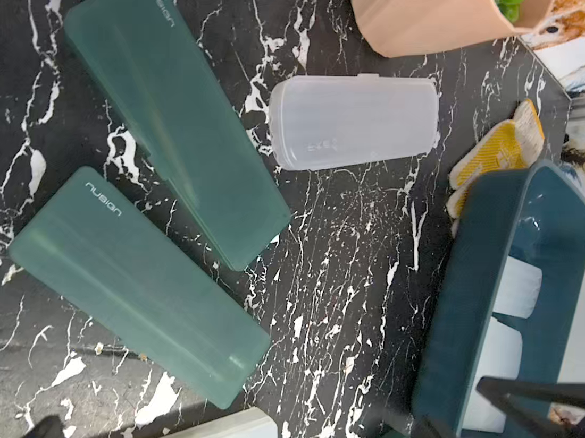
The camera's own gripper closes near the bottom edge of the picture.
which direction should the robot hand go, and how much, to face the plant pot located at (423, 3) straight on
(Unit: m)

0.145 to the right, 0.113 up

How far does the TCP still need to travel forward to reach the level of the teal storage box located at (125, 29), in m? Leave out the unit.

0.188

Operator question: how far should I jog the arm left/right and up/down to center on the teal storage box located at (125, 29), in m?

0.070 to the left, 0.094 up

